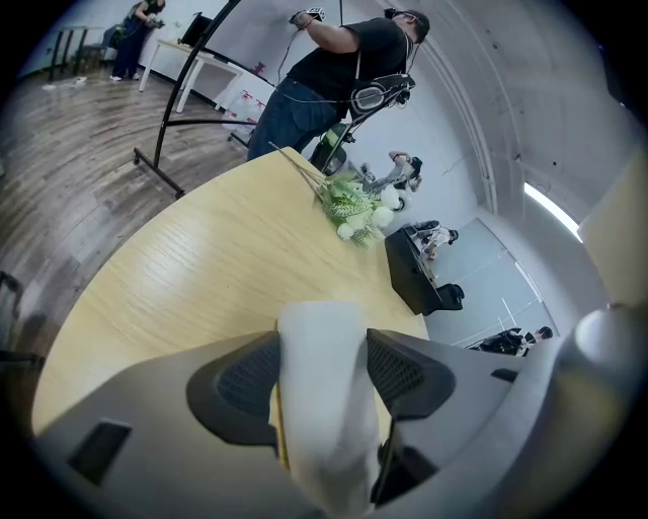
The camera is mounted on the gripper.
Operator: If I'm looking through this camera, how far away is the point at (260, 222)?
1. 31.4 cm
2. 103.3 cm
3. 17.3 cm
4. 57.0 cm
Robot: 3
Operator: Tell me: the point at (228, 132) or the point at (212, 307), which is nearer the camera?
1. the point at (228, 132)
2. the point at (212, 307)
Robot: 2
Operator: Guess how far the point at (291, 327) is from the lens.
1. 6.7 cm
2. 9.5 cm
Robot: 2
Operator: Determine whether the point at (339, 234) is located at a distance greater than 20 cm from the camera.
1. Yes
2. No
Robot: 1
